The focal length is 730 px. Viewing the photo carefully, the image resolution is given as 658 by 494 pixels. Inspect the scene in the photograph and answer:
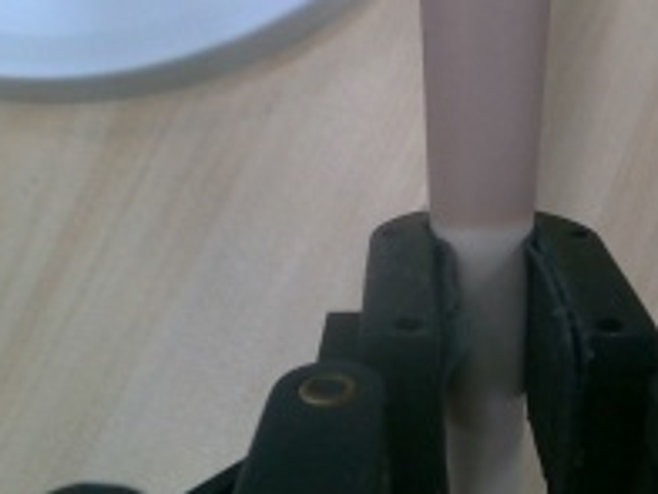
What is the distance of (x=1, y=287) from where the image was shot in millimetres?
174

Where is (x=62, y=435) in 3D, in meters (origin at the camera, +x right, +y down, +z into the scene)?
(-0.057, 0.041, 0.166)

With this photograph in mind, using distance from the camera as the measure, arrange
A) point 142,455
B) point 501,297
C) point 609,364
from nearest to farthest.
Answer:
point 609,364 < point 501,297 < point 142,455

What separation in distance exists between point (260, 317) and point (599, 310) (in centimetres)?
10.2

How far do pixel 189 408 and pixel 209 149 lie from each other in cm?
6.0

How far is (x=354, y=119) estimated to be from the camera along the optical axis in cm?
17.6

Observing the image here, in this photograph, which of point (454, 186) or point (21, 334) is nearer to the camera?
point (454, 186)

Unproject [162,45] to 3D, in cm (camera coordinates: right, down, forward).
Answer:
(-3.8, -4.6, 17.1)

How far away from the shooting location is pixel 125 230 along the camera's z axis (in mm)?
174

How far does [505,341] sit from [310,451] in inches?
1.60

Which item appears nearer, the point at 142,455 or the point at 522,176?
the point at 522,176

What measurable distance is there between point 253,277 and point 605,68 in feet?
0.33

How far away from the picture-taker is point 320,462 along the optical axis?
6.1 cm

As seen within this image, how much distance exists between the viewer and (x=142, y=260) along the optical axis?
0.566ft

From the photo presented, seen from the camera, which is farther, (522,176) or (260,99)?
(260,99)

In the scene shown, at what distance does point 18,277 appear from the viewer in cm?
17.4

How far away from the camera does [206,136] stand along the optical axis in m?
0.18

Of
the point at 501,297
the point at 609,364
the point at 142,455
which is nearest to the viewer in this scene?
the point at 609,364

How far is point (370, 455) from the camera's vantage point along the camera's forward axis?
0.202 feet

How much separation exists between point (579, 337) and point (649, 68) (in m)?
0.12

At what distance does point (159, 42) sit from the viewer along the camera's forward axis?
0.563ft

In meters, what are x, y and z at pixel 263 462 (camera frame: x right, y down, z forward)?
(-0.005, 0.018, 0.062)

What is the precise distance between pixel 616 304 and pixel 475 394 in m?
0.03
